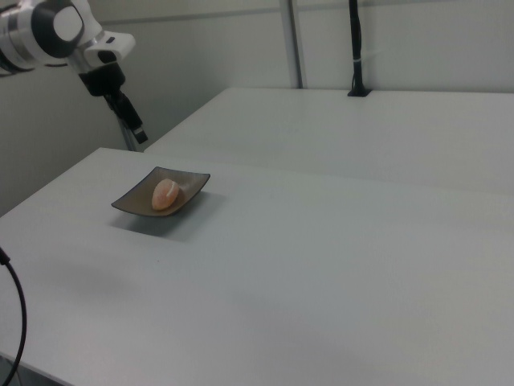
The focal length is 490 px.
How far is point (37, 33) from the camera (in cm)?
74.8
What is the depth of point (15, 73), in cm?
82.8
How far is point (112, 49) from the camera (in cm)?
85.9
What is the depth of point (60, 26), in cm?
77.0
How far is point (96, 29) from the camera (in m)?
0.87
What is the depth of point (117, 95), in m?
0.93
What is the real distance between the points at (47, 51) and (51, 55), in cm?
1.1
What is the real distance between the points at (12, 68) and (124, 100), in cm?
19.5
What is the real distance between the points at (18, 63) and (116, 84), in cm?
18.0
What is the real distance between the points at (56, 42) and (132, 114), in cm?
20.1
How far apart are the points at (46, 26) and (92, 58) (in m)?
0.12
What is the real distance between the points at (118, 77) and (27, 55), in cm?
18.4
